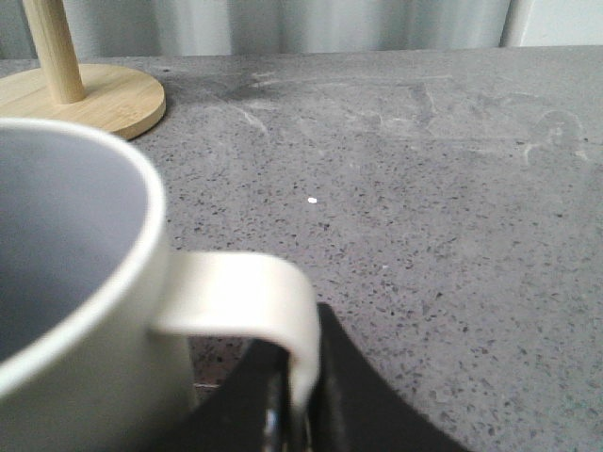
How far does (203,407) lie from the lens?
2.82 inches

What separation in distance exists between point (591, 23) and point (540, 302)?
395mm

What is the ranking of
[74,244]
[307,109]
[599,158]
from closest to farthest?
[74,244]
[599,158]
[307,109]

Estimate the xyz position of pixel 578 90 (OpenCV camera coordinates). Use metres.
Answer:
(0.224, -0.099, 0.374)

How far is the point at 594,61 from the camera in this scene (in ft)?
1.42

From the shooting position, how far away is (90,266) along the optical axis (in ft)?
0.37

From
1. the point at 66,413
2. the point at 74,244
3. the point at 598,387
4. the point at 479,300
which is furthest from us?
the point at 479,300

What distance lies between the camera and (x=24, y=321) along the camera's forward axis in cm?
11.8

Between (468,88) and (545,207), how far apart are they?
0.542 feet

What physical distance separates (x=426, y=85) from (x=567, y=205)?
0.574 ft

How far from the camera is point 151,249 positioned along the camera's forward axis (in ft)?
0.23

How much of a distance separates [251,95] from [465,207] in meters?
0.19

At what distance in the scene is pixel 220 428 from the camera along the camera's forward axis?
0.07m

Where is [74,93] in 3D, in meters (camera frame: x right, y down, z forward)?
(-0.148, -0.080, 0.309)

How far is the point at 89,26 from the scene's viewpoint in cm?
42.5

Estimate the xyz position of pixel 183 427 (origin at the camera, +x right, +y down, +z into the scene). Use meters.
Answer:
(-0.016, 0.030, 0.066)

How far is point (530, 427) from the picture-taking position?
0.15 m

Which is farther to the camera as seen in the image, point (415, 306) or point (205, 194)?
point (205, 194)

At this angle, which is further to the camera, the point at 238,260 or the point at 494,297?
the point at 494,297

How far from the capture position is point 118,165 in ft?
0.30

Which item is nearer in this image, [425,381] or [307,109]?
[425,381]

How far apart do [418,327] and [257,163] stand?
0.465ft
